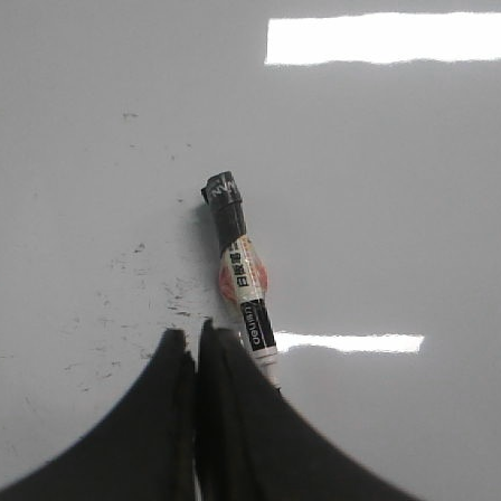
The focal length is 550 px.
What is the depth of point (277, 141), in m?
0.36
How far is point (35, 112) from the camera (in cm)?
36.9
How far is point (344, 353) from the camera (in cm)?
33.4
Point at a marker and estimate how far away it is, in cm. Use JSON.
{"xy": [242, 274], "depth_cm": 31.9}
